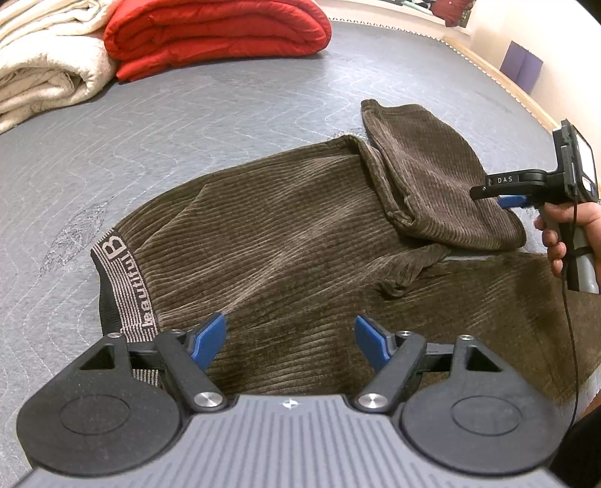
Euclidean the grey quilted mattress at [188, 124]–the folded red blanket at [213, 33] ... 12.2 in
the grey quilted mattress at [188, 124] range from camera ... 16.9 in
distance from the lettered waistband at [126, 285] to the surface at [278, 196] ... 7.9 in
camera proximity the surface at [453, 190] vs the folded red blanket at [213, 33] ... The surface at [453, 190]
the lettered waistband at [126, 285] camera depth ... 9.7 in
